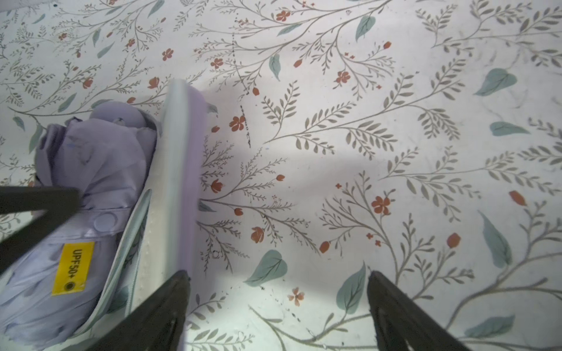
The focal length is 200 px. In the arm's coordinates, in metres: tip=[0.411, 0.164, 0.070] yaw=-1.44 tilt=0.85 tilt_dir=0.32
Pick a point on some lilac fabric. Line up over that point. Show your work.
Lilac fabric: at (94, 155)
Where the gripper would land: (295, 273)
Gap right in the image ≈ -0.147 m
Gap up in the image ≈ 0.078 m
Image right, in the arm's axes = (cos(yaw), sin(yaw)) = (cos(-1.44), sin(-1.44)) = (0.130, -0.991)
Image up, in the arm's axes = (-sin(yaw), cos(yaw)) = (0.991, 0.130)
Move = gap right × image right + gap up × image up = -0.147 × (0.130, -0.991) + 0.078 × (0.991, 0.130) = (0.058, 0.156) m
Target = tip + move = (0.411, 0.164) + (0.058, 0.156) = (0.469, 0.320) m
Length of the move = √(0.058² + 0.156²) = 0.166 m
Lined up to begin with (within 0.02 m)? 0.166 ≥ 0.02, so no
